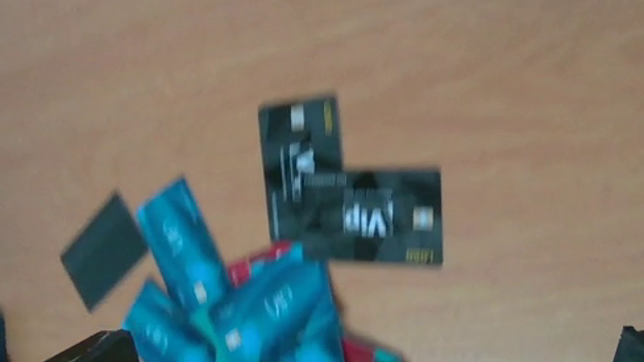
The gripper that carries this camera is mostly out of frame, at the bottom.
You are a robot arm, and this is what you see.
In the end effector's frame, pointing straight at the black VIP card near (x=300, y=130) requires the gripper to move down.
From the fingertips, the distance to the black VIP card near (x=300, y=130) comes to 22.6 centimeters.
